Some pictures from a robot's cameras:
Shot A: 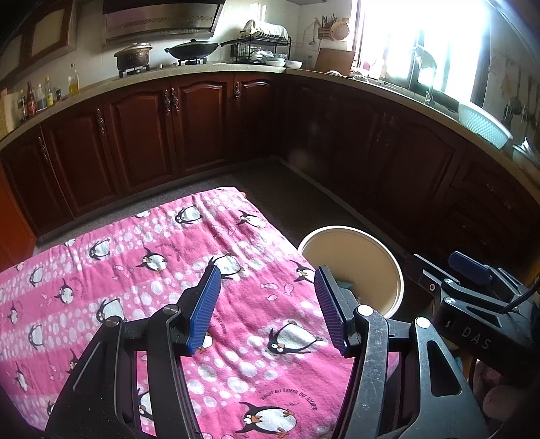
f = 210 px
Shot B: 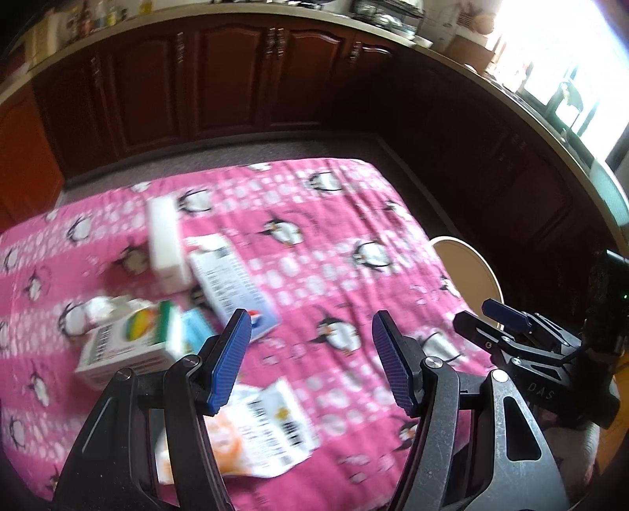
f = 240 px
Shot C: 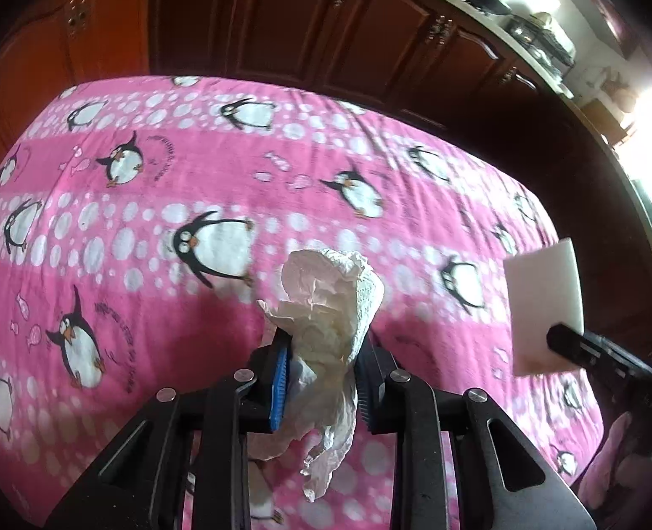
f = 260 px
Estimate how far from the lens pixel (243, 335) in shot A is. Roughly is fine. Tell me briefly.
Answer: 9 inches.
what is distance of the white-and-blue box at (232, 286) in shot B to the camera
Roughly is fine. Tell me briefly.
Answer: Looks like 9 inches.
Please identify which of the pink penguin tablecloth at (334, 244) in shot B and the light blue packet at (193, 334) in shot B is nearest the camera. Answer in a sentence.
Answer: The light blue packet is nearer the lens.
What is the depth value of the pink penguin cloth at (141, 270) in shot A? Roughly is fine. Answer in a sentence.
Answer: I'd say 11 inches.
